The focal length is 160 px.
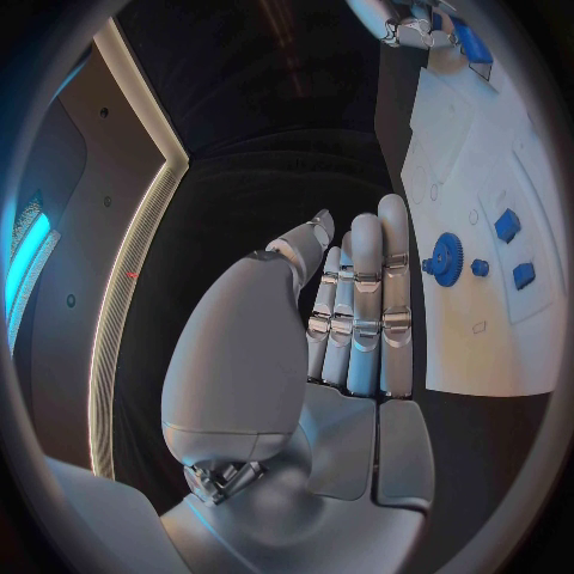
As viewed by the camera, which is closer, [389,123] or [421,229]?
[421,229]

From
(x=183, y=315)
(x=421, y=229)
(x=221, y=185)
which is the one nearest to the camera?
(x=421, y=229)

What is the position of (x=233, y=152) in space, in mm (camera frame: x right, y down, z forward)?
(-432, -842, 1059)

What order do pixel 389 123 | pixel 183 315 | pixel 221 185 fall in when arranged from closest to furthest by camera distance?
pixel 389 123
pixel 183 315
pixel 221 185

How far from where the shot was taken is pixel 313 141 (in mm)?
884

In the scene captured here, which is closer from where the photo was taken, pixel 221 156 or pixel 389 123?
pixel 389 123

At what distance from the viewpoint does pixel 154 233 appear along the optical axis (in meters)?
1.043

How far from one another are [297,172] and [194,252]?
0.690 metres

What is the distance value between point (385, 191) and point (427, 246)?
23.94 inches

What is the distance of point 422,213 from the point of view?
0.749 ft

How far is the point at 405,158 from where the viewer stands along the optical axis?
0.900ft

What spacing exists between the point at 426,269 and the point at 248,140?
53.81 inches

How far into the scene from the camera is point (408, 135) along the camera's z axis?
0.797 feet

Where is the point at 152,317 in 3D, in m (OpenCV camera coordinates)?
(-0.859, 0.153, 0.798)

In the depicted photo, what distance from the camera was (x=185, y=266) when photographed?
0.826 meters

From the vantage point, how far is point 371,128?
81.2 cm

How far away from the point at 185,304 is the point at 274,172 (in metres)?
0.773

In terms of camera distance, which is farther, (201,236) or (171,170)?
(171,170)

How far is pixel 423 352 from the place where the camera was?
0.718ft

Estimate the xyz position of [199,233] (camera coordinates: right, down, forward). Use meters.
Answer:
(-0.543, -0.258, 0.871)

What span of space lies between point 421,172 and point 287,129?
1.116 m

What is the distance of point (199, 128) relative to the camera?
1.102 m

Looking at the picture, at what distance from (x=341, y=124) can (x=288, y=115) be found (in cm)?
37.8
